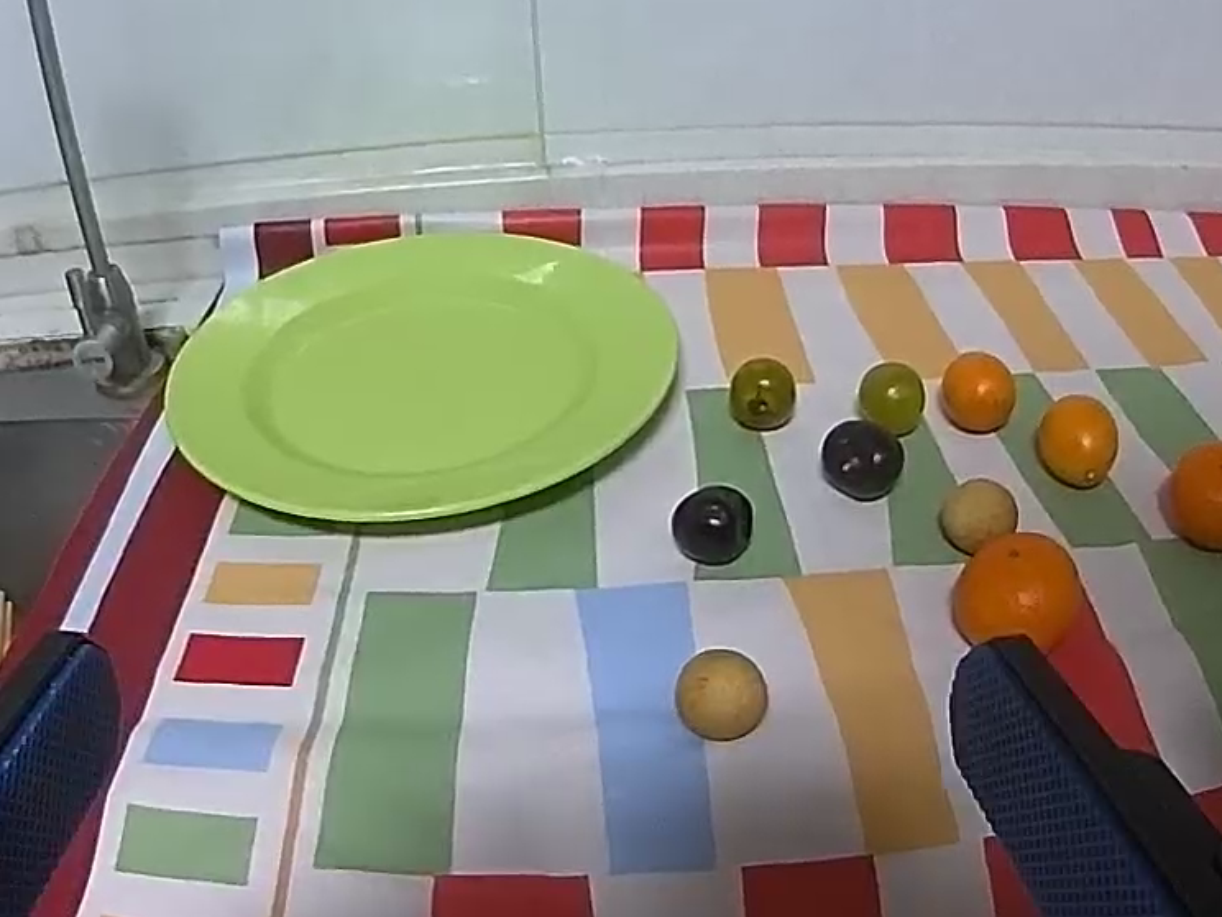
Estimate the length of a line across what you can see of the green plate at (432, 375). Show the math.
Actual span ~ 21.5 cm
Edges: (166, 413), (675, 341)
Span in pixels = sqrt((675 - 166)**2 + (413 - 341)**2) = 514 px
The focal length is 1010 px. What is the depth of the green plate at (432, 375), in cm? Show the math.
Depth = focal length * actual span / span in pixels = 1010 * 21.5 / 514 = 42.2 cm
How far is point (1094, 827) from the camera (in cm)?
7.2
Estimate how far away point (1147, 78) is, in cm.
49.8
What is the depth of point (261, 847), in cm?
24.6
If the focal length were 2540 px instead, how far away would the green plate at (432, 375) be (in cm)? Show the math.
Depth = focal length * actual span / span in pixels = 2540 * 21.5 / 514 = 106.2 cm
